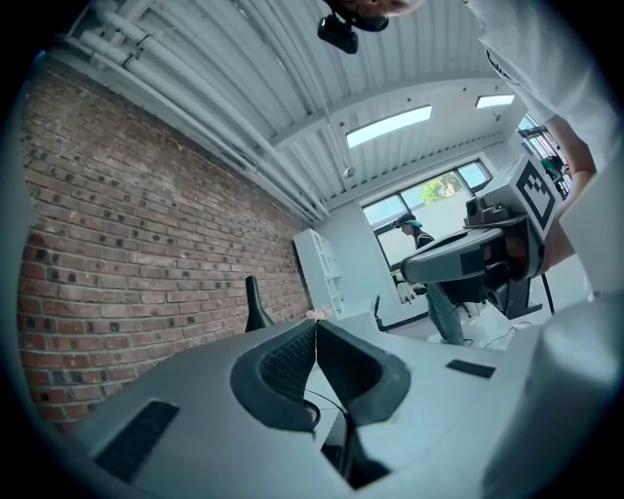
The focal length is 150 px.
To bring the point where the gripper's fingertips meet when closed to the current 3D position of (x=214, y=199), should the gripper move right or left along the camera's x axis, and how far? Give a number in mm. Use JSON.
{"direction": "left", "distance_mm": 780}

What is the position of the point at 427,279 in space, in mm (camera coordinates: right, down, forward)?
(109, 30, 118)

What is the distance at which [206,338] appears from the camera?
1.912ft

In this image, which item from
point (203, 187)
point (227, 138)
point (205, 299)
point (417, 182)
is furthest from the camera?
point (417, 182)

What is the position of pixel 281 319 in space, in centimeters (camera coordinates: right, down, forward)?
(-28.1, 62.3, 118.5)

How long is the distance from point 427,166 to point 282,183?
3.002m

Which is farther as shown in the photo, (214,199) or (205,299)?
(214,199)

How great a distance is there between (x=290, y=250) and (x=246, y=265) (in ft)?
2.593

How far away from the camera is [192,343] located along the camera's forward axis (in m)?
0.509

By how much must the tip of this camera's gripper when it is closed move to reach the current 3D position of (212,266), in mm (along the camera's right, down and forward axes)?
(-634, 64, 687)

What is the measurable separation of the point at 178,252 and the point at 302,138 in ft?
6.100

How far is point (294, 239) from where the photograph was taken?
6.276 feet

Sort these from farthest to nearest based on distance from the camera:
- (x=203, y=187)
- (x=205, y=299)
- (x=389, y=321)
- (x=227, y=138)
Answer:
(x=389, y=321) > (x=227, y=138) > (x=203, y=187) > (x=205, y=299)

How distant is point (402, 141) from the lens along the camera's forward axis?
6.506 ft

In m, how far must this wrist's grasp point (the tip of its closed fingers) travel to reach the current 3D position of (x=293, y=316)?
1.413

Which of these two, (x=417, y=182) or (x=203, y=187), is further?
(x=417, y=182)

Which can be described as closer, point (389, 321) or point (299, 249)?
point (299, 249)

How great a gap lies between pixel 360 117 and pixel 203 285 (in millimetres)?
2370

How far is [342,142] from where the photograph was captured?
183.4cm

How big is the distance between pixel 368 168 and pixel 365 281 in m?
2.128

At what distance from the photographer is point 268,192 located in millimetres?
1897

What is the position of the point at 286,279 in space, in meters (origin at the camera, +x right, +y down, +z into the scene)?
(-0.288, 0.331, 1.498)

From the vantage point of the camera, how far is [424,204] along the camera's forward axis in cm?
260.7

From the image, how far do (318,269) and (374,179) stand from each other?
2.349 m

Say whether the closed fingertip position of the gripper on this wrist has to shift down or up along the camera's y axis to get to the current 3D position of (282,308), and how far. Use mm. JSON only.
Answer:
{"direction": "down", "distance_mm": 498}

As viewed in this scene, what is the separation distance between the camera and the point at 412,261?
0.422ft

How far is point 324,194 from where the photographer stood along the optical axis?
2918 mm
